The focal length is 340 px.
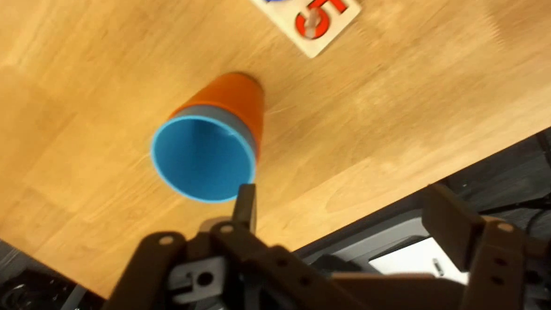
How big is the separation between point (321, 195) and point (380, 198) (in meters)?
0.065

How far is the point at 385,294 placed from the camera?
8.7 centimetres

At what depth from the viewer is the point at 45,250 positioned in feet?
1.709

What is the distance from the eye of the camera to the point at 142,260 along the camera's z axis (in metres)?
0.098

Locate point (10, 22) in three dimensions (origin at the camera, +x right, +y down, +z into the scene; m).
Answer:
(-0.239, -0.120, 0.317)

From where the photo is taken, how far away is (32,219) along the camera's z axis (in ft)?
1.575

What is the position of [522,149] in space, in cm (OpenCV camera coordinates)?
(78.7, -1.8, 108.1)

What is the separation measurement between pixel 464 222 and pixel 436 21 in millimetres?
196

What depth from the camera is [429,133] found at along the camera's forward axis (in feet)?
1.067

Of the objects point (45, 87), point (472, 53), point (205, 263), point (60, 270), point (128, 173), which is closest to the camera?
point (205, 263)

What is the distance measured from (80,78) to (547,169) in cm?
133.7

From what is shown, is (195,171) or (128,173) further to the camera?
(128,173)

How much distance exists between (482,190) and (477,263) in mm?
1280

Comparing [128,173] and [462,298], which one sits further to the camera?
[128,173]

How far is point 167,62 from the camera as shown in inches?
12.55

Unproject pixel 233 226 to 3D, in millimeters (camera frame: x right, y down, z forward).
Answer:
(-15, 25, 118)

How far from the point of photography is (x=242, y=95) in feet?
0.910

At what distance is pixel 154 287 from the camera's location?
0.087 m

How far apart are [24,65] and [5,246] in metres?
1.656

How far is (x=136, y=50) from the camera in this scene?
31.6cm

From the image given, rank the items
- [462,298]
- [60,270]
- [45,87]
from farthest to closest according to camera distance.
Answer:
[60,270] > [45,87] > [462,298]

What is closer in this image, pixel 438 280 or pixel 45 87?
pixel 438 280

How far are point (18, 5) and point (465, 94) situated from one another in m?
0.399
